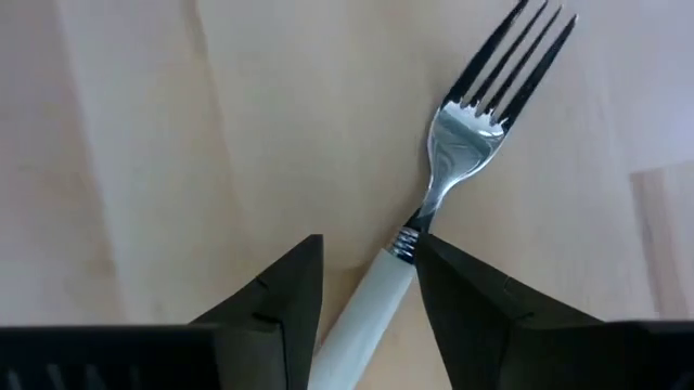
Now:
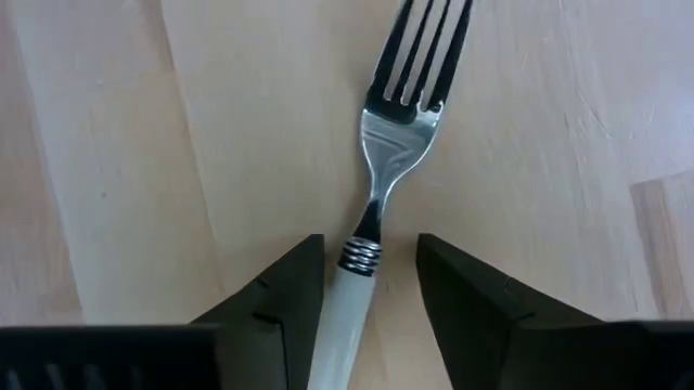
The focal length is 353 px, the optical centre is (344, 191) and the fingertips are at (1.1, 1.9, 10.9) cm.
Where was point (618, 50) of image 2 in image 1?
[622, 52]
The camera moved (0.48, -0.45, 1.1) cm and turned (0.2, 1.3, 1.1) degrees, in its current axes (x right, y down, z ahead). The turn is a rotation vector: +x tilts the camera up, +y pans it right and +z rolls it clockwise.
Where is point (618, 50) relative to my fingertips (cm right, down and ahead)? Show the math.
In image 1: (622, 52)
Lens distortion: small
With the camera's turn undone = (622, 52) rotated by (-0.2, -1.3, -1.1) degrees = (606, 51)
Parallax in x = 606 − 618 = -12 px
Pixels from centre = 606 − 344 = 262 px
Depth = (focal length × move right − pixels from centre × move ahead) / parallax = (353 × 0.48 − 262 × 1.1) / (-12) = (169.44 − 288.2) / (-12) = -118.76 / (-12) = 9.9 cm
Right of the camera = (x − centre x) × depth / focal length = (618 − 344) × 9.9 / 353 = 7.7 cm
Down from the camera = (y − centre y) × depth / focal length = (50 − 191) × 9.9 / 353 = -4.0 cm
From the fingertips = (right, down, depth) − fingertips = (7.7, -4.0, 9.9) − (1.1, 1.9, 10.9) = (6.6, -5.9, -1.0) cm
Between the fingers? no
